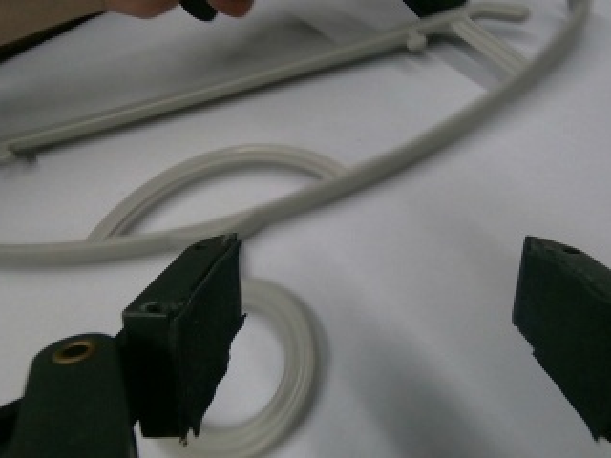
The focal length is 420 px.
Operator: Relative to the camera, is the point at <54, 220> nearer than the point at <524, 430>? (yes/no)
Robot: no
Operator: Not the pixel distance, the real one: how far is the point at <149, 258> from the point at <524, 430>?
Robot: The distance is about 16.2 cm.
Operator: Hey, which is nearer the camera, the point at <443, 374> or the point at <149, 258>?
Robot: The point at <443, 374>, by the look of it.
